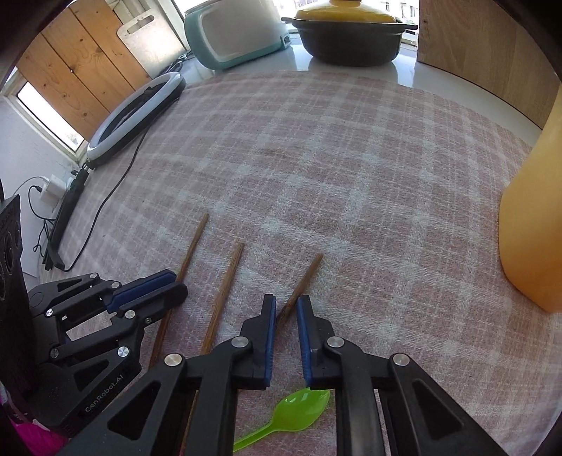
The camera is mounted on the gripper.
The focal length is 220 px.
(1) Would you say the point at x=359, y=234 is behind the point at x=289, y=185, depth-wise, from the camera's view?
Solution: No.
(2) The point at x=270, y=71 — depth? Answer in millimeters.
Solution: 241
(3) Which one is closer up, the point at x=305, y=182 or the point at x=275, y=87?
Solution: point at x=305, y=182
